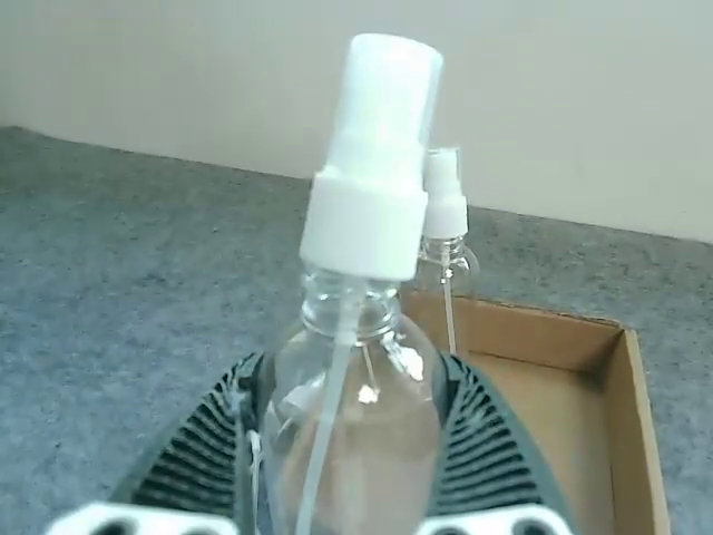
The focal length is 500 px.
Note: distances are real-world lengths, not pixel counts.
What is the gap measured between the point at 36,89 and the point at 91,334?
0.422 m

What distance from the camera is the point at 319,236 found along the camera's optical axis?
8.8 cm

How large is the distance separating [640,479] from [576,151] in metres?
0.289

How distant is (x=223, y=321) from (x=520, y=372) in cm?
20.2

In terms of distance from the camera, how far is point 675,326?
1.127ft

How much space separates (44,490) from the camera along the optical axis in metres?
0.251

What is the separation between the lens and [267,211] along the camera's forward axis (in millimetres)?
478

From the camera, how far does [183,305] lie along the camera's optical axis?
36.7cm

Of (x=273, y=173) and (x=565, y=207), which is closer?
(x=565, y=207)

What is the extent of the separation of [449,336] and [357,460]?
17.3 centimetres

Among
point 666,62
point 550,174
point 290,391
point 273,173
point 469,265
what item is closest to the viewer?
point 290,391

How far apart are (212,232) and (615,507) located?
14.28 inches

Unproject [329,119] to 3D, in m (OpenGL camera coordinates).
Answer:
(-0.039, 0.145, -0.490)

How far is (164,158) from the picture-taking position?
57.6cm

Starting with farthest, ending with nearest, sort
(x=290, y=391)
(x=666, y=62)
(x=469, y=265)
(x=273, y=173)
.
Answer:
(x=273, y=173), (x=666, y=62), (x=469, y=265), (x=290, y=391)

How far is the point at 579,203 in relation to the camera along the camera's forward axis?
0.449 m

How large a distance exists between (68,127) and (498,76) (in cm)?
51.4

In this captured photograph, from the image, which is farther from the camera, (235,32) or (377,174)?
(235,32)

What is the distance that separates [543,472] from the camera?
0.083 meters

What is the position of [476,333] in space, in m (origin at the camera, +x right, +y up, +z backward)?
(0.067, -0.041, -0.316)

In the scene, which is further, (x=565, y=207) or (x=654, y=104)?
(x=565, y=207)

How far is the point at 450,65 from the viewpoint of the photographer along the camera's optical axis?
1.398 feet

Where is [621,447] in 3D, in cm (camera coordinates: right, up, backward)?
(12.4, -8.8, -24.9)
